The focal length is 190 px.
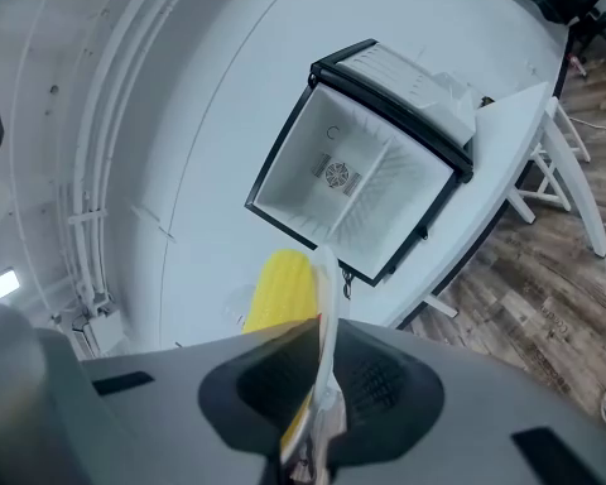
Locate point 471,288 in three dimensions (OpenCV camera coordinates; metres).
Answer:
(1.018, 0.309, 0.904)

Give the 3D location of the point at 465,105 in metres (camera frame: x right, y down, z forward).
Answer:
(0.485, -0.412, 0.370)

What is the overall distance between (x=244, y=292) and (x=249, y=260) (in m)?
0.294

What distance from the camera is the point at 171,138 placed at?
1.284 meters

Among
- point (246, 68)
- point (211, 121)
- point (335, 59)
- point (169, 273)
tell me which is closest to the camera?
point (335, 59)

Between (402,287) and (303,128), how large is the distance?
0.508 m

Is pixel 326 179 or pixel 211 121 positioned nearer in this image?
pixel 326 179

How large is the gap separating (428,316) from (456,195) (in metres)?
1.112

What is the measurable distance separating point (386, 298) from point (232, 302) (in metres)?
1.265

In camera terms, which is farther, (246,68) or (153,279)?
(153,279)

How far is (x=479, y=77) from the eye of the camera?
0.602 metres

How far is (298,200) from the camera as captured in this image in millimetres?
717

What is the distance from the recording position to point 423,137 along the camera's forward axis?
1.155 feet

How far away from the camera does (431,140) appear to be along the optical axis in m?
0.348

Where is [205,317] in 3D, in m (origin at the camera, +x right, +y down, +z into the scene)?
(-0.987, 0.759, 1.799)

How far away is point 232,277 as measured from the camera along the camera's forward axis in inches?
59.46

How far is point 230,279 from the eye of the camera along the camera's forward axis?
1526mm

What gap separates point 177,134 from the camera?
4.123ft

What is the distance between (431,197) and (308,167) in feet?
1.407

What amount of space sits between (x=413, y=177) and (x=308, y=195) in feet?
1.280

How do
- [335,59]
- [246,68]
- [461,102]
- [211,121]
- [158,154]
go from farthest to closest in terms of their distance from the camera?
[158,154] > [211,121] > [246,68] > [461,102] > [335,59]

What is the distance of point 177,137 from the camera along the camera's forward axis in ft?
4.148

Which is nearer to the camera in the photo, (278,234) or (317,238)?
(317,238)
